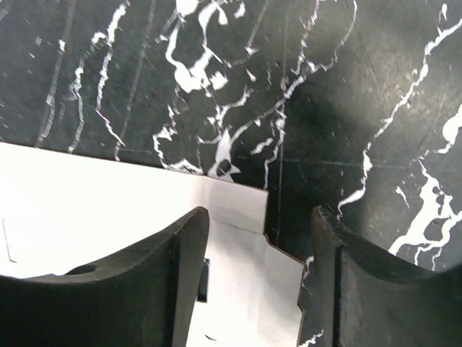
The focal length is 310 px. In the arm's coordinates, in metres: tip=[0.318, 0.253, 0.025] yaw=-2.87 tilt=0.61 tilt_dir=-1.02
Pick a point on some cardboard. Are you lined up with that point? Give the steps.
Cardboard: pixel (62, 207)
Spot straight below the gripper: (261, 206)
Gap right in the image: about -0.116 m
Gap up in the image: about -0.008 m
Image right, in the arm's axes = (cos(yaw), sin(yaw)) = (cos(-2.87), sin(-2.87)) = (-0.963, -0.268)
Image up, in the arm's axes = (-sin(yaw), cos(yaw)) = (0.268, -0.963)
Move = gap right * image right + gap up * image up = -0.116 * (-0.963, -0.268) + (-0.008) * (0.268, -0.963) = (0.110, 0.039) m
Goal = tip + move = (0.318, 0.253) + (0.110, 0.039) = (0.428, 0.292) m
Distance to move = sqrt(0.110^2 + 0.039^2) = 0.117 m
Lined up (within 0.02 m)? 0.117 >= 0.02, so no
